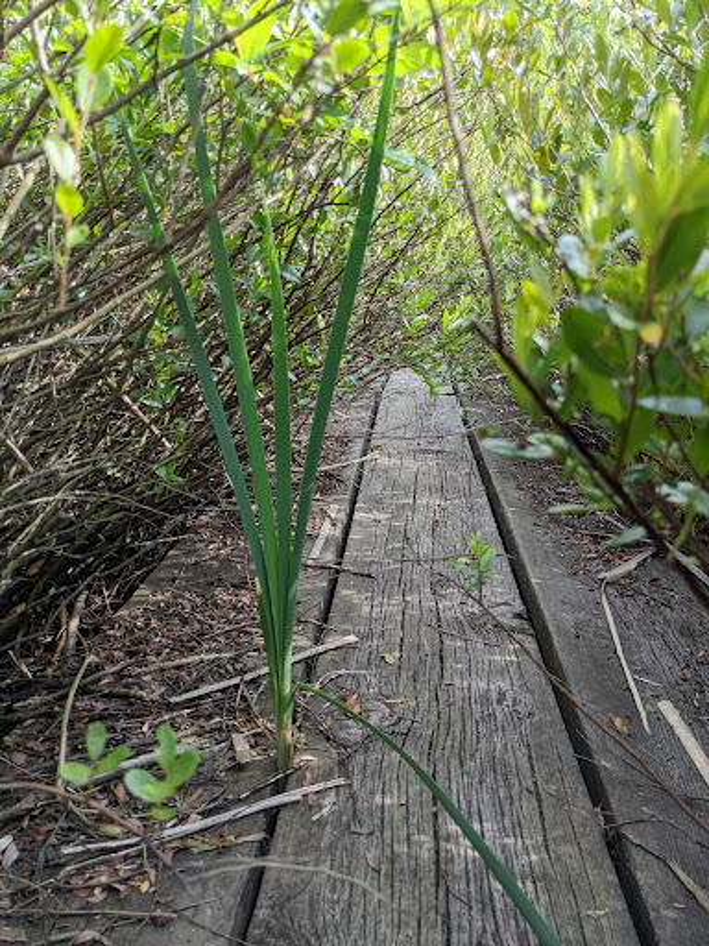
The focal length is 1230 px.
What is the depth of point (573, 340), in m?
0.600
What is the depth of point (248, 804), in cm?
91.3
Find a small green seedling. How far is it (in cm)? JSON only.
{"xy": [137, 776], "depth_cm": 68.5}
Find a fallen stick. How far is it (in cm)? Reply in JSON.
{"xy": [209, 823], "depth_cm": 88.4}
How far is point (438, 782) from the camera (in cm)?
93.8
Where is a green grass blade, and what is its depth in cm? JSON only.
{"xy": [239, 355], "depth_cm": 86.8}
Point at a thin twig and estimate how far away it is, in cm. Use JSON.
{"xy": [67, 717], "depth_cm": 93.8}
